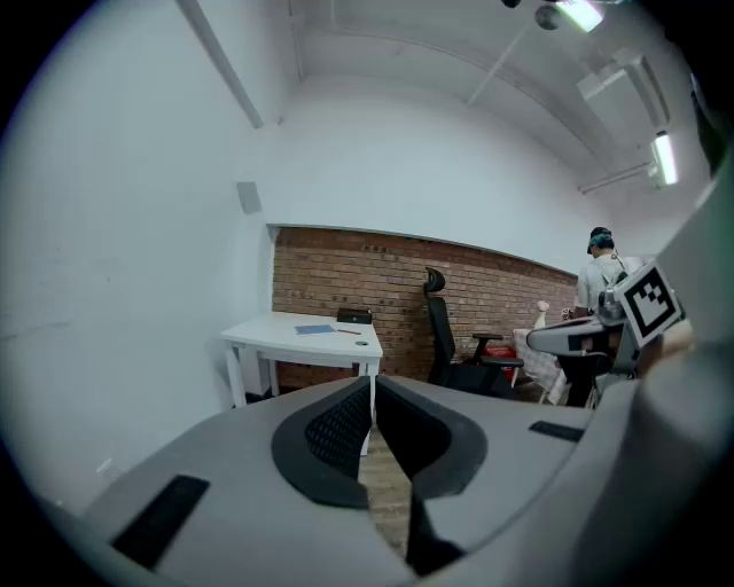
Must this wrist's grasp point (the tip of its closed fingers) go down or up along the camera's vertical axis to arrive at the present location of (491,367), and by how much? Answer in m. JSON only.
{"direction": "down", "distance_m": 0.346}

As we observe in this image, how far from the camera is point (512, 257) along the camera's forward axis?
4.698 feet

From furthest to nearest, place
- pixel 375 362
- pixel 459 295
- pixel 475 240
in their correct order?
pixel 459 295 > pixel 475 240 > pixel 375 362

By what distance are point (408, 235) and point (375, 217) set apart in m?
0.28

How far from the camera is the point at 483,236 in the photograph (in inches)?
48.79

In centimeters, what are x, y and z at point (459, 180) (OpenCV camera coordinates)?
(72.3, -90.4, 117.5)

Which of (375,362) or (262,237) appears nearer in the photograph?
(375,362)

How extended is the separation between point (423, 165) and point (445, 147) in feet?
1.04

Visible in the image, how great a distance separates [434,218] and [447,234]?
160 mm

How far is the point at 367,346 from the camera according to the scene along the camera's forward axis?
80.9 cm

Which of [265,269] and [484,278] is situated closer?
[265,269]

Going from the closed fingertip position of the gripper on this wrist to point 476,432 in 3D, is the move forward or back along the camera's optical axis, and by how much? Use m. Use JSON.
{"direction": "back", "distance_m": 0.065}

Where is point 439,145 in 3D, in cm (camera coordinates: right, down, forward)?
(58.0, -122.3, 113.0)

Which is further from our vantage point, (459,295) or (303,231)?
(459,295)

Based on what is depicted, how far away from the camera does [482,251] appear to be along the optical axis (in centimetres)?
140.1

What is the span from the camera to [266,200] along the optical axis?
1.06 meters

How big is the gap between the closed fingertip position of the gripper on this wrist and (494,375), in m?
1.00

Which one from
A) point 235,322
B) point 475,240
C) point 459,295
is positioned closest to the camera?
point 235,322

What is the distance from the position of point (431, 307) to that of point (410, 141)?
129.9cm

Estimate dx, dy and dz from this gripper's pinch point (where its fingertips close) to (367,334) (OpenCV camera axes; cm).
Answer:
(-2.1, 19.4, 88.6)

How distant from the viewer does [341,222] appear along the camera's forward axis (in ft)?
3.75

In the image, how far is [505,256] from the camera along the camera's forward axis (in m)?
1.43

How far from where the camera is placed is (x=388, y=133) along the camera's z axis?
3.574ft

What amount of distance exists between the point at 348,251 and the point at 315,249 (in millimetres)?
250

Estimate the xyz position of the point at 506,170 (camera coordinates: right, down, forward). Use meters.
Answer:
(1.307, -1.169, 1.201)

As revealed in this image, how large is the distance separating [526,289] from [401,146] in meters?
1.84

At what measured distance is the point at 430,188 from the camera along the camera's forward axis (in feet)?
3.82
